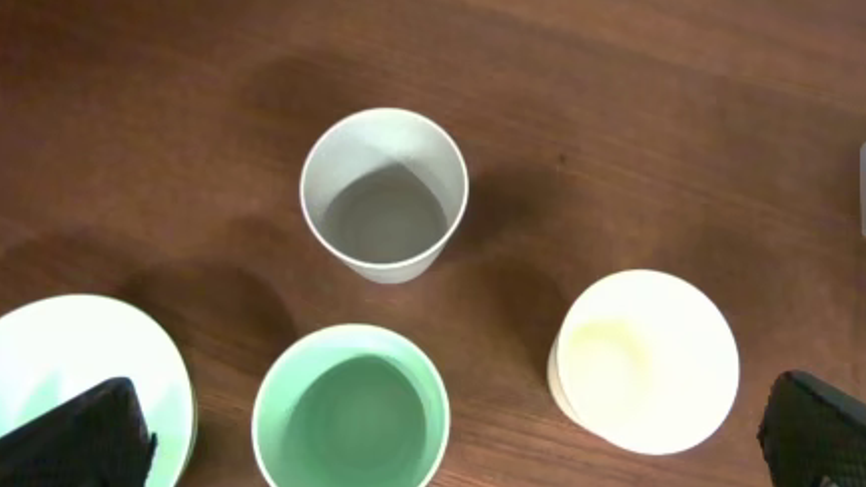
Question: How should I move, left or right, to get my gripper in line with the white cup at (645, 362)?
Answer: Right!

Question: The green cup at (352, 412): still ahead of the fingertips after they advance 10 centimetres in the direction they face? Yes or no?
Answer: yes

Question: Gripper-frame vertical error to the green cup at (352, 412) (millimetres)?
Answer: Move 181 millimetres down.

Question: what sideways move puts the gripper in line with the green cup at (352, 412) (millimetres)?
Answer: 57 millimetres to the left.

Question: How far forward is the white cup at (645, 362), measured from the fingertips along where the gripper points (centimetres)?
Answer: About 20 centimetres along the axis.

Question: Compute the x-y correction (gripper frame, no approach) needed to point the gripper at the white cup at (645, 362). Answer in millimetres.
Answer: You'd move 98 millimetres to the right and 168 millimetres down.

